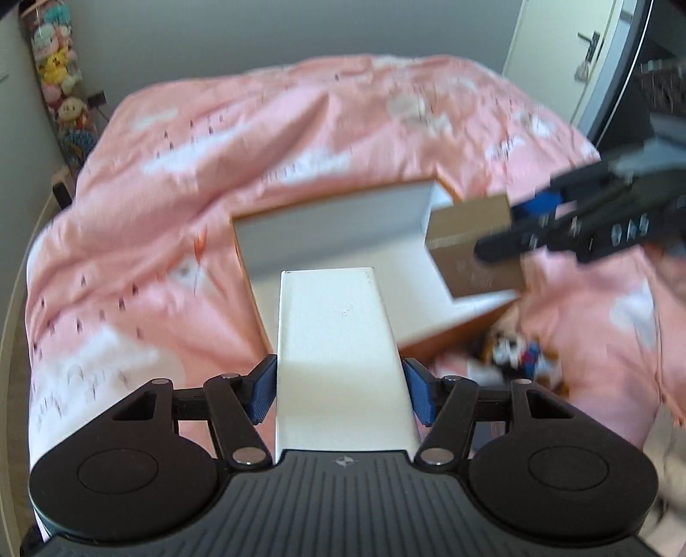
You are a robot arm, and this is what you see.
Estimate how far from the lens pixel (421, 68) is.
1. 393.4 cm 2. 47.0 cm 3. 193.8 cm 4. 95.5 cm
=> 4
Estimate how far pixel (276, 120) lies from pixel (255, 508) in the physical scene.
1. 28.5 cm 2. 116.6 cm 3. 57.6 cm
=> 3
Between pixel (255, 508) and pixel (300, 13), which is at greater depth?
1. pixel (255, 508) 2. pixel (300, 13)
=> 2
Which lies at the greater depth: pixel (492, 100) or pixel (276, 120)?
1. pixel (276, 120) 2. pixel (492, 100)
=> 2
